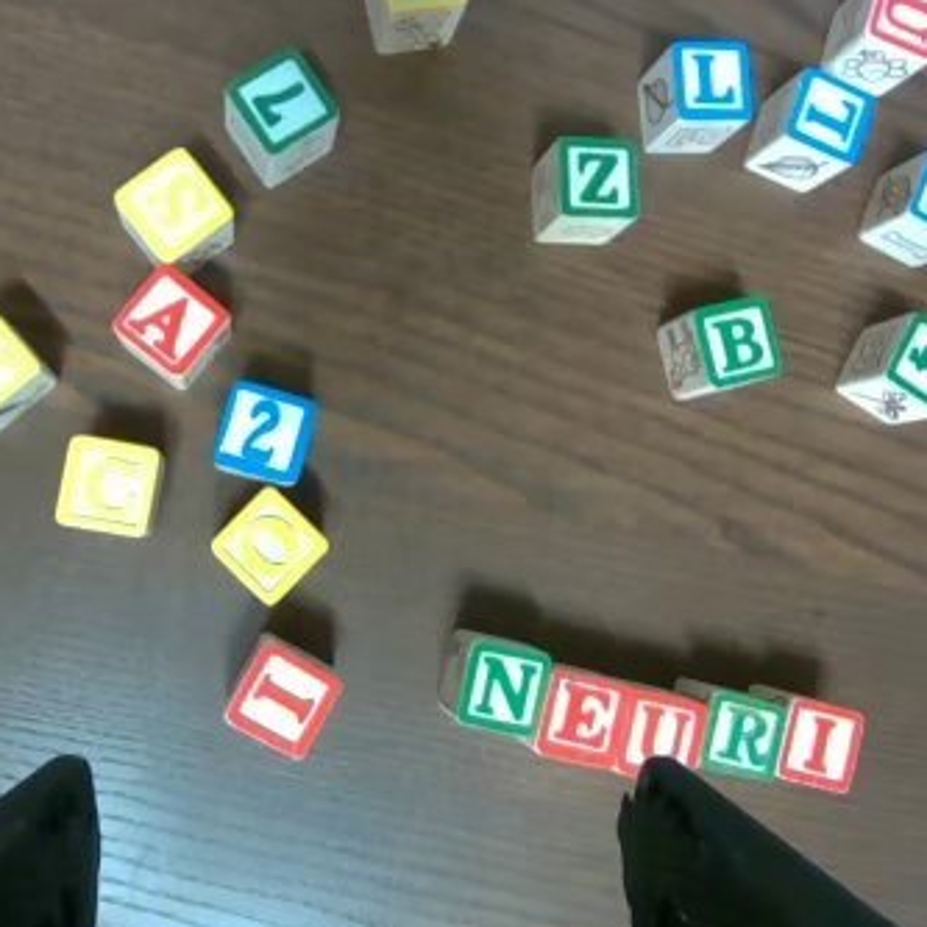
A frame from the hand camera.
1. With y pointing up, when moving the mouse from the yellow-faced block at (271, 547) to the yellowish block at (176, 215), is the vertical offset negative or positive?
Positive
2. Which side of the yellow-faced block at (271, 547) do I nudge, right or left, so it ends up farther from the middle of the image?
Right
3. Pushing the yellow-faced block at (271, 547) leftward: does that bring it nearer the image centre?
No
